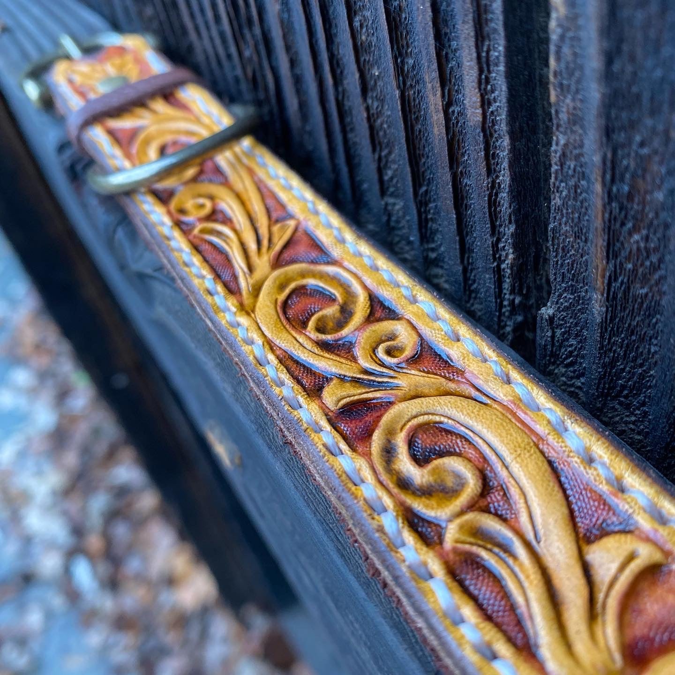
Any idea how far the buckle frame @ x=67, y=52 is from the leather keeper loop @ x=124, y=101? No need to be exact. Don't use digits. Two inches.
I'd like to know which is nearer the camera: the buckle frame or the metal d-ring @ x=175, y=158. The metal d-ring.
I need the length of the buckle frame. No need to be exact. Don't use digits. Two inches.
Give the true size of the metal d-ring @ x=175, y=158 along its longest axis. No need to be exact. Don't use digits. Two inches.
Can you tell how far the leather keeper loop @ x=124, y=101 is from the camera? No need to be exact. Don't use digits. Twelve inches.
